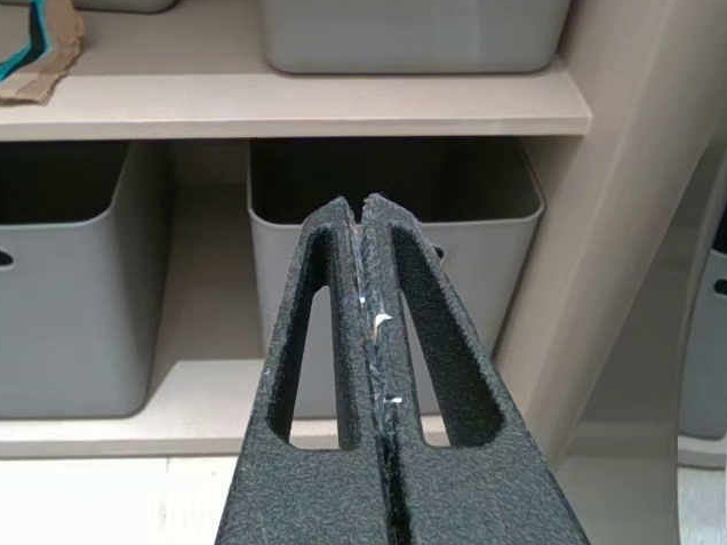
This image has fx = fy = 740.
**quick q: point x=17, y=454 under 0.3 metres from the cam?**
No

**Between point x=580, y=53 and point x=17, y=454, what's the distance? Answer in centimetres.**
Approximately 70 centimetres

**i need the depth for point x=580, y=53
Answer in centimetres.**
Approximately 58 centimetres

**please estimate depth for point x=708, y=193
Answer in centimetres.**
Approximately 43 centimetres

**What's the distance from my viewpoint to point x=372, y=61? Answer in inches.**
Approximately 22 inches

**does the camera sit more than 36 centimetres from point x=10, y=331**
Yes

